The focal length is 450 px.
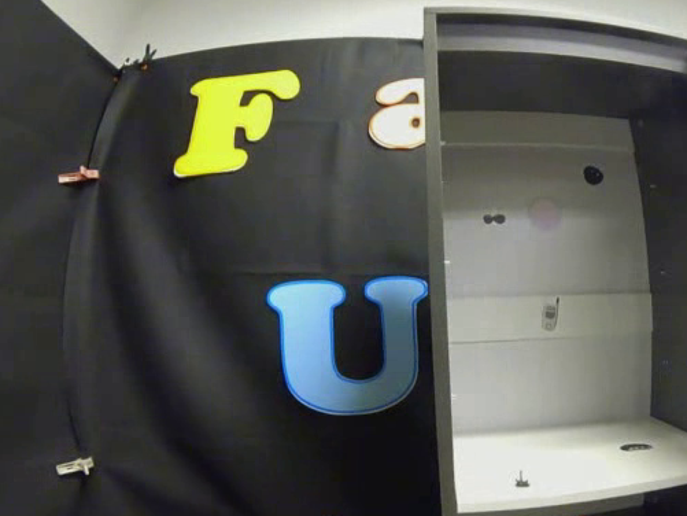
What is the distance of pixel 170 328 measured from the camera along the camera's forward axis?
2.868 ft

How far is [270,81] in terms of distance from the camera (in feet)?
3.305

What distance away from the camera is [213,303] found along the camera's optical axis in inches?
35.09

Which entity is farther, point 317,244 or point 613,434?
point 317,244

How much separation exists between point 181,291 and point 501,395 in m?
0.679

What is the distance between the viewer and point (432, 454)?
771 mm

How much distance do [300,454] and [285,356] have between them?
0.232m

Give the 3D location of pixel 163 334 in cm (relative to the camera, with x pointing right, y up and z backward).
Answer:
(-39.0, -16.5, -87.1)

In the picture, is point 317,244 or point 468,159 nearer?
point 468,159

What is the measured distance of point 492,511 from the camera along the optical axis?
1.109 feet

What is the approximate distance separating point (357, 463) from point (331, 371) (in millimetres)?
220

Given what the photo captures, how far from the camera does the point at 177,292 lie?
0.898 meters

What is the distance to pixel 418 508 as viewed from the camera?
2.472ft

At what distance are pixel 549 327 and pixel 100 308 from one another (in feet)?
3.072

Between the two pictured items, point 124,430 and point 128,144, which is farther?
point 128,144

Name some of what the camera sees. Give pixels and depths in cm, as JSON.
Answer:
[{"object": "tall grey cabinet", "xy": [535, 372], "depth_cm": 62.1}]

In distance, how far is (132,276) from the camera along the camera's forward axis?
903mm

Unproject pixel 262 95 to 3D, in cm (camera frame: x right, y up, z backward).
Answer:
(-21.3, 44.7, -99.3)
